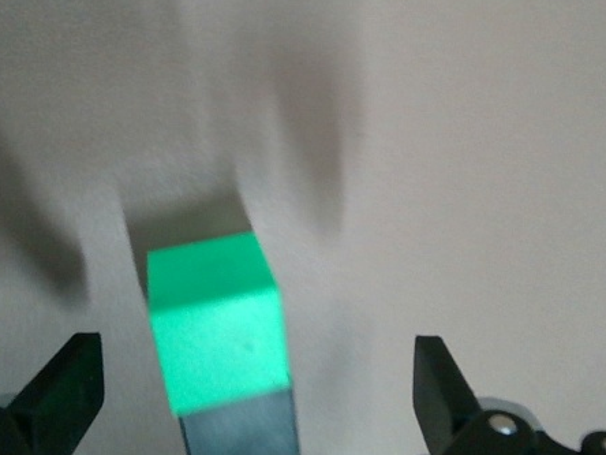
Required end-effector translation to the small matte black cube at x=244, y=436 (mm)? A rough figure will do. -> Roughly 4 mm left, 14 mm down and 13 mm back.
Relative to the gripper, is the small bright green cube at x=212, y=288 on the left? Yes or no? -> yes
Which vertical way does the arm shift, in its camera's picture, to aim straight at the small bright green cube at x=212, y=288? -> Move up in the image.
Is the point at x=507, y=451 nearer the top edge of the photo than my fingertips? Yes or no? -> No.
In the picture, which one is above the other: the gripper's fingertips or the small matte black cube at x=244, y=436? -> In the picture, the gripper's fingertips are above the small matte black cube at x=244, y=436.
